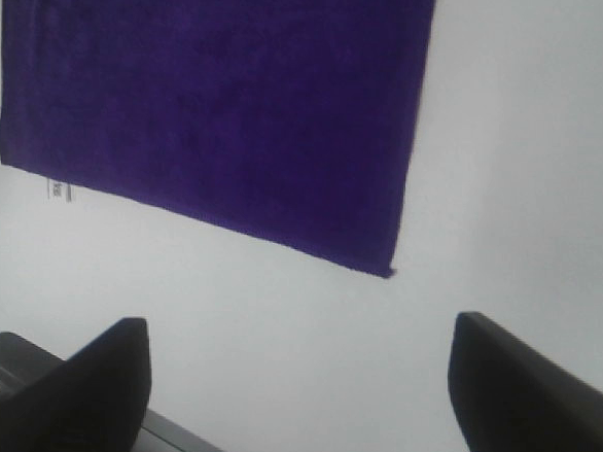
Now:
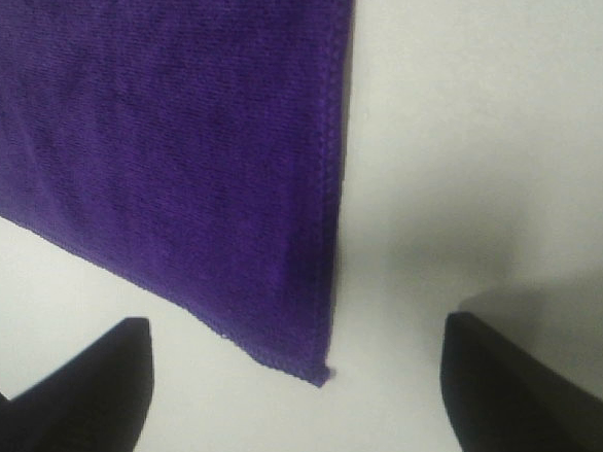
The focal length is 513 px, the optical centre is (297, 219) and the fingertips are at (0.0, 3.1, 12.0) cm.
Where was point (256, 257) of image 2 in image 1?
[349, 203]
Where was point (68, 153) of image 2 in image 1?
[210, 147]
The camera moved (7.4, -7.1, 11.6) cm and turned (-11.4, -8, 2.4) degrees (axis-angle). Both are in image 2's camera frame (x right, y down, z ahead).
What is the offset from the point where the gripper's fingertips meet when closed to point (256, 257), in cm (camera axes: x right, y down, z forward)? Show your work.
Same point in image 1: (349, 203)
Lens distortion: small
Without the rotation = (349, 203) rotated by (11.4, 8, -2.4) degrees = (423, 93)
Disparity in x = 423 - 256 = 167 px
Pixels from centre = 423 - 297 = 126 px
Depth = (focal length * move right - pixels from centre * move ahead) / disparity = (513 * 7.4 - 126 * 11.6) / 167 = (3796.2 - 1461.6) / 167 = 2334.6 / 167 = 14.0 cm
Right of the camera = (x - centre x) * depth / focal length = (256 - 297) * 14.0 / 513 = -1.1 cm
Down from the camera = (y - centre y) * depth / focal length = (257 - 219) * 14.0 / 513 = 1.0 cm
Offset = (right, down, depth) - fingertips = (-1.1, 1.0, 14.0) - (0.0, 3.1, 12.0) = (-1.1, -2.1, 2.0) cm
Between the fingers? no
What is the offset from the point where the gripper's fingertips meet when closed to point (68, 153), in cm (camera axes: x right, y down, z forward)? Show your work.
Same point in image 1: (210, 147)
Lens distortion: small
Without the rotation = (210, 147) rotated by (11.4, 8, -2.4) degrees = (275, 43)
Disparity in x = 275 - 68 = 207 px
Pixels from centre = 275 - 297 = -22 px
Depth = (focal length * move right - pixels from centre * move ahead) / disparity = (513 * 7.4 - (-22) * 11.6) / 207 = (3796.2 - (-255.2)) / 207 = 4051.4 / 207 = 19.6 cm
Right of the camera = (x - centre x) * depth / focal length = (68 - 297) * 19.6 / 513 = -8.7 cm
Down from the camera = (y - centre y) * depth / focal length = (153 - 219) * 19.6 / 513 = -2.5 cm
Offset = (right, down, depth) - fingertips = (-8.7, -2.5, 19.6) - (0.0, 3.1, 12.0) = (-8.7, -5.6, 7.6) cm
Between the fingers? no
